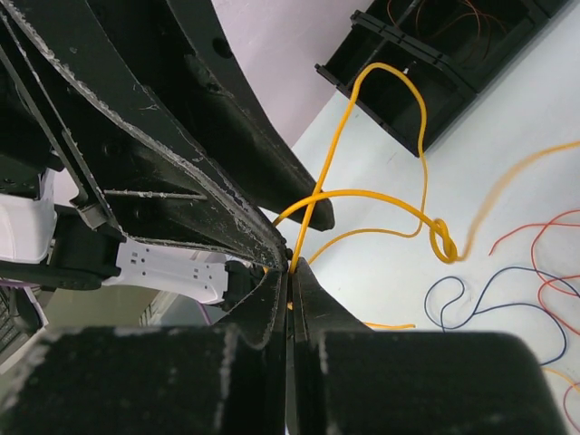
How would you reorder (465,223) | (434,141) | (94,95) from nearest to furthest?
(94,95)
(465,223)
(434,141)

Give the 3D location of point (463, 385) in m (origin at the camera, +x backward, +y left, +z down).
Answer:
(-0.030, -0.014, 0.014)

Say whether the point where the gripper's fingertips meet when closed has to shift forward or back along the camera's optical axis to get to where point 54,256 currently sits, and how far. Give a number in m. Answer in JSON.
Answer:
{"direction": "forward", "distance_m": 0.266}

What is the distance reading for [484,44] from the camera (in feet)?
1.78

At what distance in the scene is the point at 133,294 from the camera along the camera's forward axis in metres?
1.18

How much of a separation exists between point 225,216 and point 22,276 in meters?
0.40

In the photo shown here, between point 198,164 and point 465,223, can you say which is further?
point 465,223

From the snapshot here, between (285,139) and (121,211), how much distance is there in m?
0.72

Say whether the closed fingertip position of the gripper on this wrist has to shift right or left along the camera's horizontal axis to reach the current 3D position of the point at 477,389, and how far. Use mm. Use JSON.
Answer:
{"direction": "right", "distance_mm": 17}

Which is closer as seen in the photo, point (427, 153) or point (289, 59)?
point (427, 153)

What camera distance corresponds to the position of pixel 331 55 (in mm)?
756

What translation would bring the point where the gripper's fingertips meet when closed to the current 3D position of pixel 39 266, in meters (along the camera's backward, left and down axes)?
(-0.251, 0.290, 0.037)

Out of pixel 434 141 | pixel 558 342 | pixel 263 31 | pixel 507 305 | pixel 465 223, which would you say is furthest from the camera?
pixel 263 31

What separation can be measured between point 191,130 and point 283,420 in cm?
11.8

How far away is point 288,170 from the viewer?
5.11 inches

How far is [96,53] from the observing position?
111 mm

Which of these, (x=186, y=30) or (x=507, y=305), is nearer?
(x=186, y=30)

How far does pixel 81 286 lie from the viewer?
1.411 feet

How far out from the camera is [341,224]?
25.63 inches

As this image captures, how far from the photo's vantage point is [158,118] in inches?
4.46

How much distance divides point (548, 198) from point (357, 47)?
0.48 meters

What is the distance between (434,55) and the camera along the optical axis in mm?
509

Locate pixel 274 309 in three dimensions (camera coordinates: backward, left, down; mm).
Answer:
(-88, 5, 22)

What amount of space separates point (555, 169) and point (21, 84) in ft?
1.70

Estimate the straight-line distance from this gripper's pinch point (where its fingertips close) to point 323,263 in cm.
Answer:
51.2

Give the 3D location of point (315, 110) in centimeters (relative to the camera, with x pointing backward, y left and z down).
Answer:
(-79.4, -4.9, -24.5)

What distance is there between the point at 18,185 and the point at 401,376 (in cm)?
29.1
